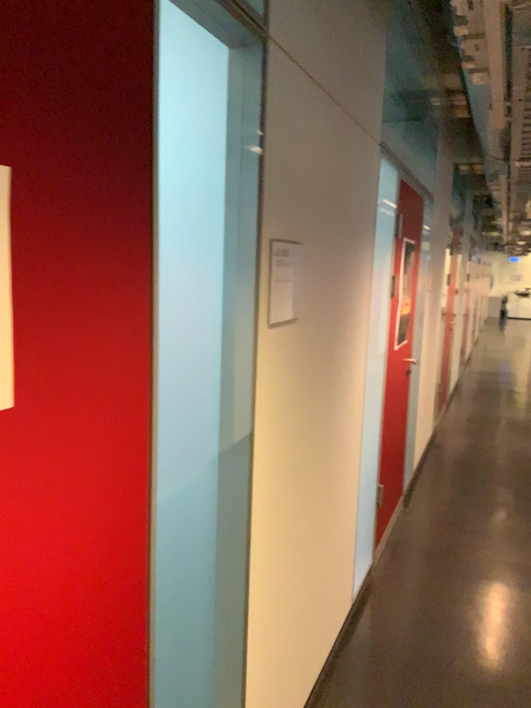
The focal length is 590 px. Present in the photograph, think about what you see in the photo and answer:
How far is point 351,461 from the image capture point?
2490 mm

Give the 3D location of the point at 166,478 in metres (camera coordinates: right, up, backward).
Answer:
(-0.21, -0.28, -1.27)

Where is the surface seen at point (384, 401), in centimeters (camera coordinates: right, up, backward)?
(64, -29, -319)

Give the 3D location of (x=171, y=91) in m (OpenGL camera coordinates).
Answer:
(-0.17, 0.48, -1.12)

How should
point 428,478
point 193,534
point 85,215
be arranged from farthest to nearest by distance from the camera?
point 428,478
point 193,534
point 85,215

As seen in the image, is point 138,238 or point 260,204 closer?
point 138,238

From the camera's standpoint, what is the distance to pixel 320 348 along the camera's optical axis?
194cm

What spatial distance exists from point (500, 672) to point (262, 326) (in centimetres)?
201

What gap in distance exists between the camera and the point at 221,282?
1436mm

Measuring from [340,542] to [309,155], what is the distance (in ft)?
4.95

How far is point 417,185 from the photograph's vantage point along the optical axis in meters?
4.13

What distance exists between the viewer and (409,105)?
13.9 feet

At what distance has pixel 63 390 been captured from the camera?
2.63 ft

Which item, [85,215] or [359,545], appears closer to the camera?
[85,215]

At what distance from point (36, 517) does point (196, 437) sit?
643 millimetres

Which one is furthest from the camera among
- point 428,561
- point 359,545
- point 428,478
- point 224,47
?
point 428,478

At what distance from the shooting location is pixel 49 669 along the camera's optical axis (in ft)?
2.73

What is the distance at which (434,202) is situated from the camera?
4555mm

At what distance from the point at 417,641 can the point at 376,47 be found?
2489 mm

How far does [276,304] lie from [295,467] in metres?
0.57

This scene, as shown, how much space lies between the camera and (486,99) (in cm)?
233

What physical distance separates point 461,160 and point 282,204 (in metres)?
3.59

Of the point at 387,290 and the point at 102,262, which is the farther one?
the point at 387,290
